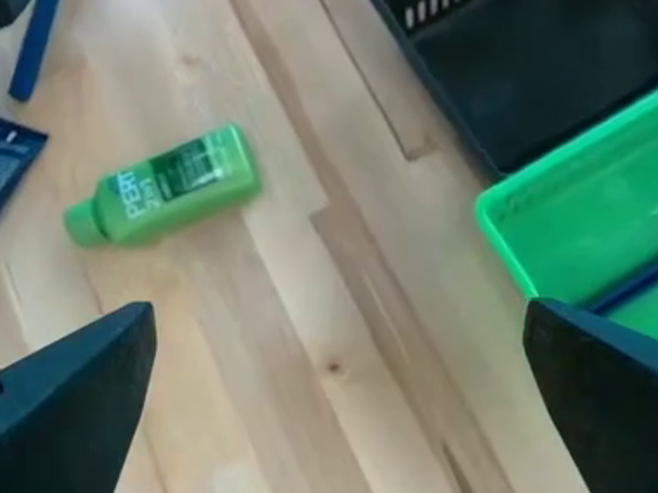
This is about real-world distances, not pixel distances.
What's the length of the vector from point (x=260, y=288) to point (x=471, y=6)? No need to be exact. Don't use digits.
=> Seven inches.
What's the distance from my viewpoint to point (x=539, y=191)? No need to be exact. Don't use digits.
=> Ten inches.
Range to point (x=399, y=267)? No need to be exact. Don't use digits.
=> Eleven inches.
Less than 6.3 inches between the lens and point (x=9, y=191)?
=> No.
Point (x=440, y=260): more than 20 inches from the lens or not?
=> No.
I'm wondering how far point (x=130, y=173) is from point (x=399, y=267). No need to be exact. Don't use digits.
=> Six inches.
